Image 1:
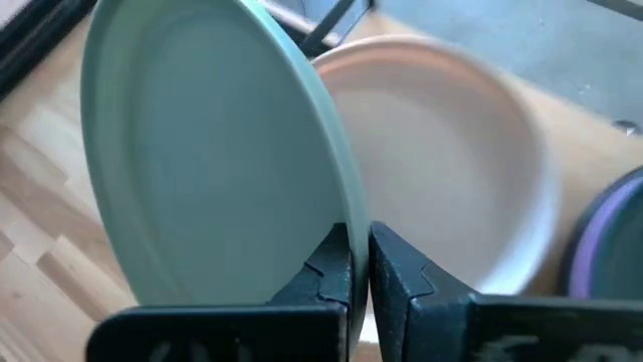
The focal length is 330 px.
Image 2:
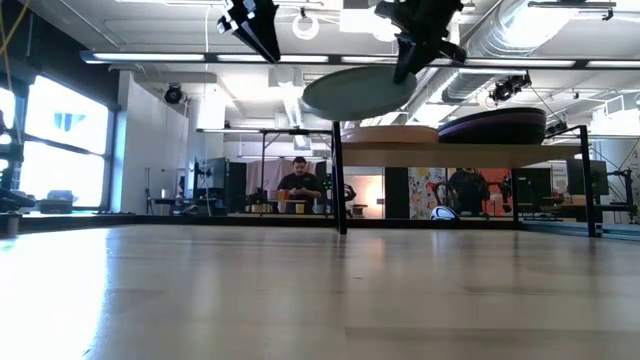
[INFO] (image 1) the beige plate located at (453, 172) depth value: 0.218 m
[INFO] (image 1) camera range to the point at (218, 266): 0.156 m
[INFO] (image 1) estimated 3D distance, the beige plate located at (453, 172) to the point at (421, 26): 1.416 m
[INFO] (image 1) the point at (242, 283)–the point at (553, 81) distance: 1.552 m
